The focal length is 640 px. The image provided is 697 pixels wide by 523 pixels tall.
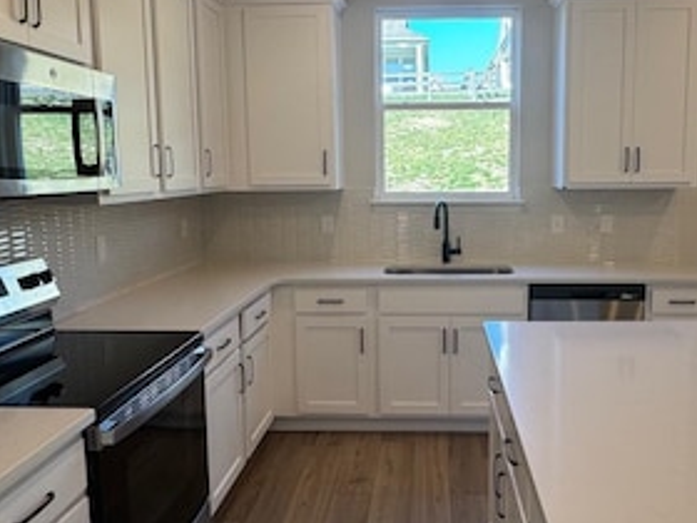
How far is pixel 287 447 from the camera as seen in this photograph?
142 inches

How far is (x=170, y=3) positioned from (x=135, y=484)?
2137 mm

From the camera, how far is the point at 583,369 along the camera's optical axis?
5.94ft

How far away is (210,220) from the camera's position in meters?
4.23

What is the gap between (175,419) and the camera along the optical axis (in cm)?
215

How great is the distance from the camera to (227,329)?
2.86 metres

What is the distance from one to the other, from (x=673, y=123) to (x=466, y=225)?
134cm

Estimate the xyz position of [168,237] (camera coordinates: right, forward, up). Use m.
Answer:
(-1.00, 3.73, 0.14)

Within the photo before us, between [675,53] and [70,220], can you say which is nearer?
[70,220]

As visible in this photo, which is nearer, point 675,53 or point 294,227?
point 675,53

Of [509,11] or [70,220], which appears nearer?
[70,220]

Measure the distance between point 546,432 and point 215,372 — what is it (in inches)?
63.3

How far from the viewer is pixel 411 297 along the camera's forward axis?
11.6 feet

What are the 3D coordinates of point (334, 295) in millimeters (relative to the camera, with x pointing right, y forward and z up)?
(-58, 3601, -183)

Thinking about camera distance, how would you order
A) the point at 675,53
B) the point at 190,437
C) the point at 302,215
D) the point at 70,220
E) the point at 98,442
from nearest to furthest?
1. the point at 98,442
2. the point at 190,437
3. the point at 70,220
4. the point at 675,53
5. the point at 302,215

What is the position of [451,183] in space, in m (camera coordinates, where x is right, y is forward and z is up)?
(0.68, 4.07, 0.50)

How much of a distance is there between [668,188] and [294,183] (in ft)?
7.39

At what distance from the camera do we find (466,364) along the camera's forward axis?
355 centimetres

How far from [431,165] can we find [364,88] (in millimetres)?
646

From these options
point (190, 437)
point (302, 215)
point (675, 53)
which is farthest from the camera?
point (302, 215)

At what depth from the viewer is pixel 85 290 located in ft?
9.37

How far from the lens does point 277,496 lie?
3.03 metres

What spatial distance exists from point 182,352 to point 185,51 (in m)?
1.68
